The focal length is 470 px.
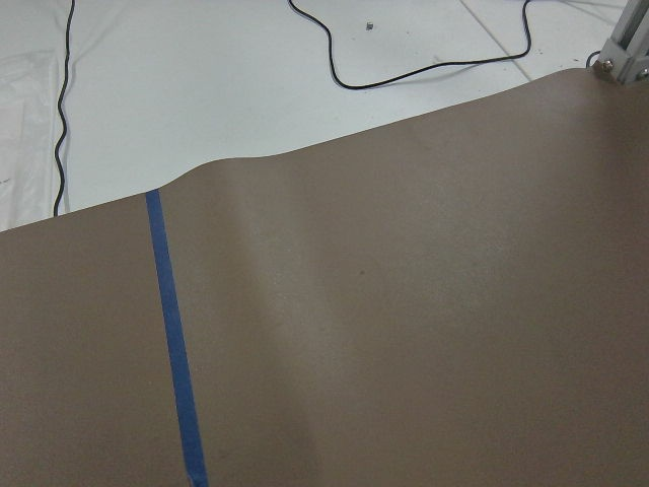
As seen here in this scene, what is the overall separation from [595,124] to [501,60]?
0.244 meters

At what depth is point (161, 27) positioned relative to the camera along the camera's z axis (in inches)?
24.81

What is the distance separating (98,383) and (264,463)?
0.353 ft

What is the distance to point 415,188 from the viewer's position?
1.087ft

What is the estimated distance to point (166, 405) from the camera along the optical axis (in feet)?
0.858

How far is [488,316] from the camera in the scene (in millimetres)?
279

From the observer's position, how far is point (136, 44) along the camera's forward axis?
61.4 cm

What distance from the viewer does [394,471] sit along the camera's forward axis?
0.238 meters

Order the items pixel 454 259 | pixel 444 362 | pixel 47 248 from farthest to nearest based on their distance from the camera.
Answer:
1. pixel 47 248
2. pixel 454 259
3. pixel 444 362

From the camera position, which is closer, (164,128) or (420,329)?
(420,329)

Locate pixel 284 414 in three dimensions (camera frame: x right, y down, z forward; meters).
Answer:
(-0.022, 0.091, 0.255)

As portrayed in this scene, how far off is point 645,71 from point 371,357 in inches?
12.22

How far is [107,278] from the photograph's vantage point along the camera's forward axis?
12.09 inches

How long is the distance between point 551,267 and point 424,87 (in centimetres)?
31.9

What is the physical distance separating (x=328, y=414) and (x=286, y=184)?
163 millimetres

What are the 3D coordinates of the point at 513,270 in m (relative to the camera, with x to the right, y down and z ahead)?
(0.117, 0.015, 0.294)

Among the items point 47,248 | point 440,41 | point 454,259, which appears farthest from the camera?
point 440,41

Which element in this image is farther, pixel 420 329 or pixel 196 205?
pixel 196 205

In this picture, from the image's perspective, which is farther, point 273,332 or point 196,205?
point 196,205

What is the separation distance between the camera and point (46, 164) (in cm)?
51.0

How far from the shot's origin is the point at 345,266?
30.2 centimetres

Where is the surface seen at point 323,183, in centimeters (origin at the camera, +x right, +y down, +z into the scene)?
(-0.1, -4.5, 33.9)

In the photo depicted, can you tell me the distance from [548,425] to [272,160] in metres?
0.246
